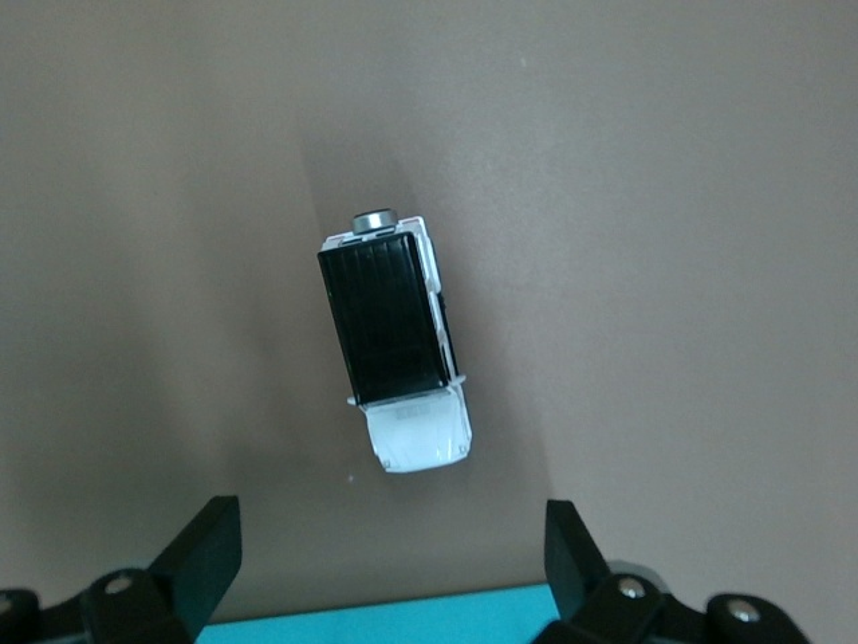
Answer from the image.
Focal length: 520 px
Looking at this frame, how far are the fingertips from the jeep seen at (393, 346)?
Close to 3.3in.

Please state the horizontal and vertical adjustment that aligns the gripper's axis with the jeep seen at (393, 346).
Go 0.2in left and 1.6in up.

